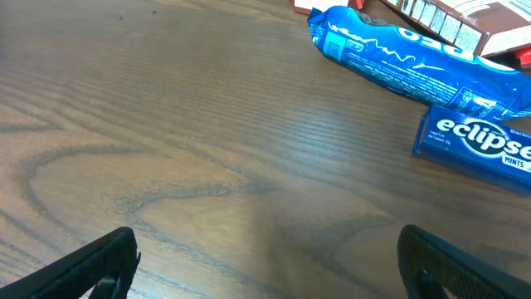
> If someone wants to set a spoon beside the blue Oreo pack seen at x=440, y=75 on the side opposite the gripper, which side, right or left, in the camera's view should they use?
right
> Suppose a robot must pull the blue Oreo pack, not push it, so it lines up with the image centre. Which side of the blue Oreo pack should the gripper hold, right or left?
left
